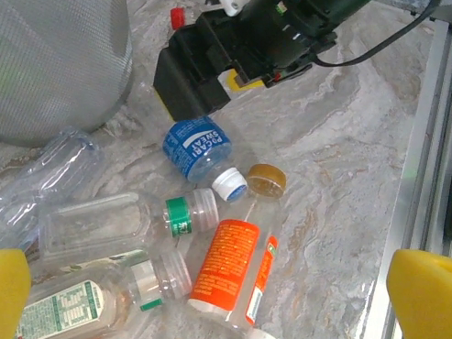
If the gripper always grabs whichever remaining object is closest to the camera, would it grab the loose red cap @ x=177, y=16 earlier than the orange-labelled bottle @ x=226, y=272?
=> No
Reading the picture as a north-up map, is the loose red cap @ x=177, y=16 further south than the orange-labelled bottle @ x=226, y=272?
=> No
